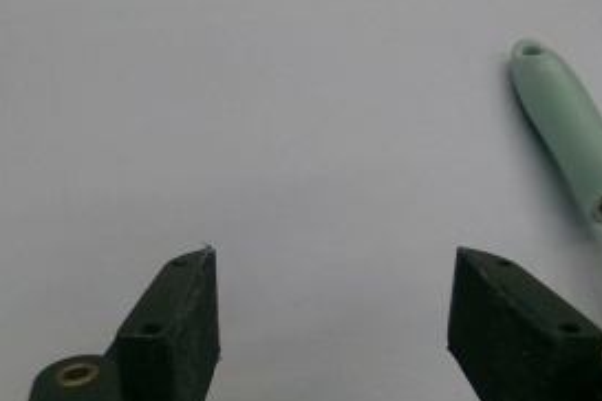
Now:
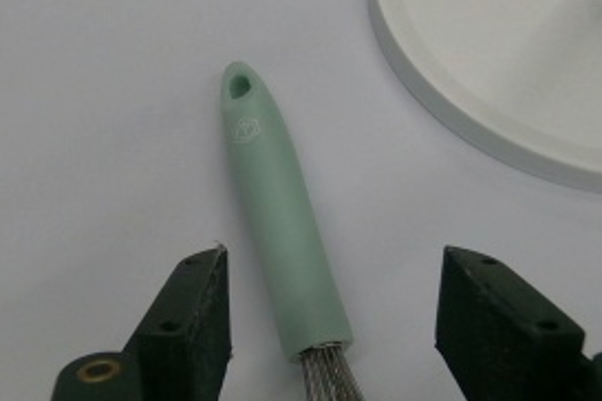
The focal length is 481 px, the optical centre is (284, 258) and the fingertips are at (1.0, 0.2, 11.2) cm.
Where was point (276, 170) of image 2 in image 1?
[573, 93]
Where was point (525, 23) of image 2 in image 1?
out of view
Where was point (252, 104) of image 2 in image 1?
[549, 56]
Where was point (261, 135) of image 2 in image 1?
[559, 72]
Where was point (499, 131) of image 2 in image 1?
out of view
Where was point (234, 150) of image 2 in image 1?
[534, 82]
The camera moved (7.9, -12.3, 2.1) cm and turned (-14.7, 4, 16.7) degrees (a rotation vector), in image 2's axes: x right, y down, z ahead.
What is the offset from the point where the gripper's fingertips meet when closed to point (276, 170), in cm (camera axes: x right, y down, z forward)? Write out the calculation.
Match in image 1: (573, 93)
Lens distortion: small
Corrected for the turn = (573, 93) rotated by (14.7, -4, -16.7) degrees = (486, -136)
Shift in y = -136 − 170 = -306 px
Pixels from centre = -136 − 258 = -394 px
Depth = (focal length × move down − pixels from centre × move ahead) / shift = (481 × (-12.3) − (-394) × 2.1) / (-306) = (-5916.3 − (-827.4)) / (-306) = -5088.9 / (-306) = 16.6 cm
Right of the camera = (x − centre x) × depth / focal length = (276 − 284) × 16.6 / 481 = -0.3 cm
Down from the camera = (y − centre y) × depth / focal length = (170 − 258) × 16.6 / 481 = -3.0 cm
From the fingertips = (right, down, depth) − fingertips = (-0.3, -3.0, 16.6) − (1.0, 0.2, 11.2) = (-1.3, -3.2, 5.4) cm
Between the fingers? no
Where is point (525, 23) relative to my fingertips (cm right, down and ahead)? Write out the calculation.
Match in image 1: out of view, so can't triangulate
Depth by eye ≈ 21.1 cm
Right of the camera ≈ 10.7 cm
Down from the camera ≈ -10.5 cm
From the fingertips = (right, down, depth) − fingertips = (10.7, -10.5, 21.1) − (1.0, 0.2, 11.2) = (9.7, -10.7, 9.9) cm
Between the fingers? no
